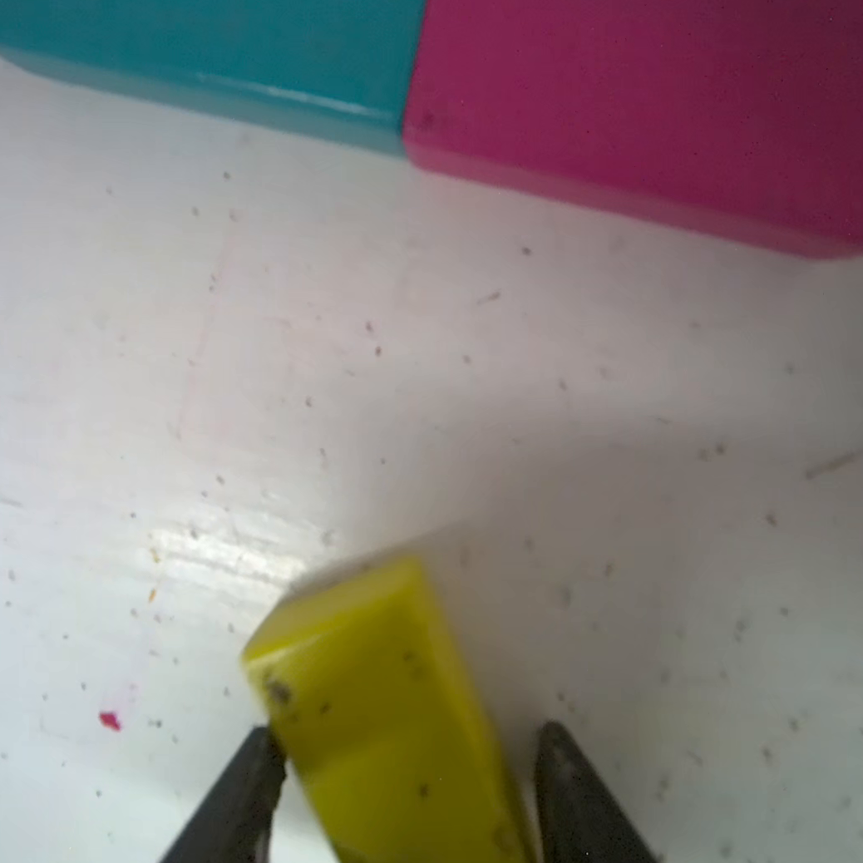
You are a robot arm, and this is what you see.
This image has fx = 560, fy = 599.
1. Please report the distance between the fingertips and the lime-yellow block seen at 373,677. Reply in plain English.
The distance separating the lime-yellow block seen at 373,677 from the fingertips is 1.0 inches.
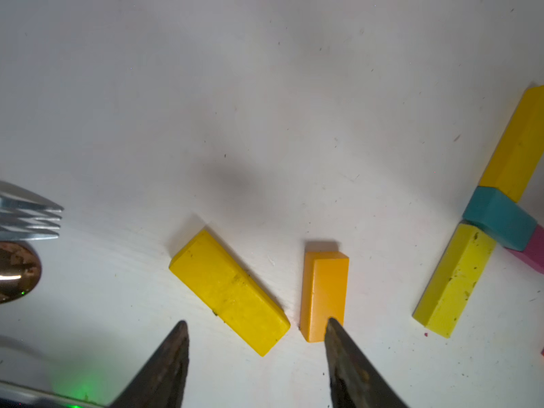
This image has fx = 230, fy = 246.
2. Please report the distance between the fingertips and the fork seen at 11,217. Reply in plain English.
The distance separating the fork seen at 11,217 from the fingertips is 5.9 inches.
